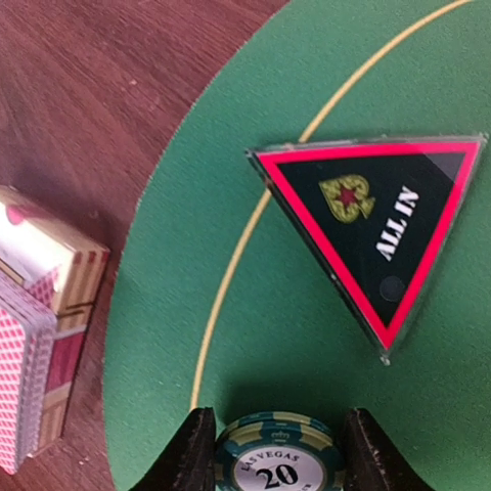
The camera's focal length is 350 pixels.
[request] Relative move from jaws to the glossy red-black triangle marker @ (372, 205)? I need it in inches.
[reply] 0.9 right, 2.4 up and 0.7 forward
